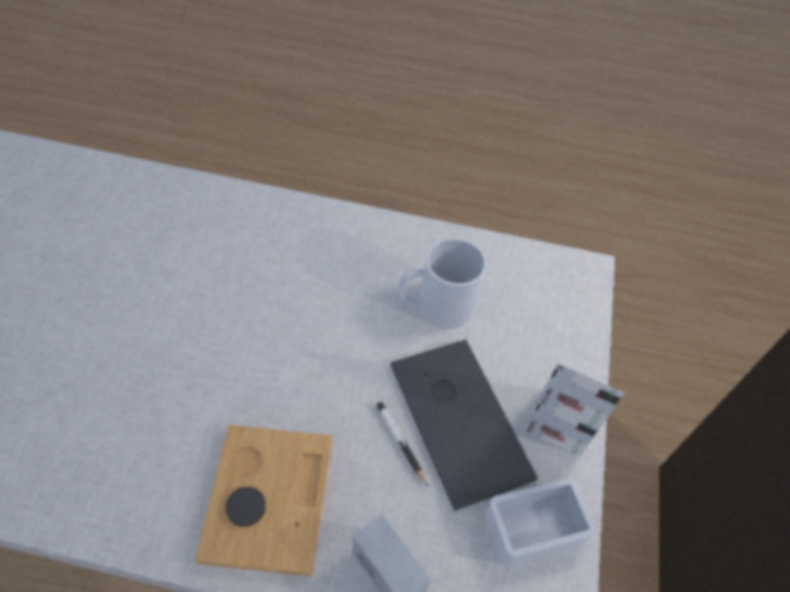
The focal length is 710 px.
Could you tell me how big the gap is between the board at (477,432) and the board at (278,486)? 109 mm
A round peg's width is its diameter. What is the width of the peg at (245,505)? 47 mm
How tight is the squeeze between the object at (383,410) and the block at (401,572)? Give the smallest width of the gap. 80 mm
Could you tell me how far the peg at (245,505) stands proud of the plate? 7 mm
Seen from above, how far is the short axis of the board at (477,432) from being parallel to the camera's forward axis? 69°
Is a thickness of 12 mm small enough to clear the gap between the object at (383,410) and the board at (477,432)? Yes
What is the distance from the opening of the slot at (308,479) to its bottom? 8 mm
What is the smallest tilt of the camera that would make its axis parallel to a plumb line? 36°
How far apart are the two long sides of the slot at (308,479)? 26 mm
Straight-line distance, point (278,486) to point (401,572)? 188 mm
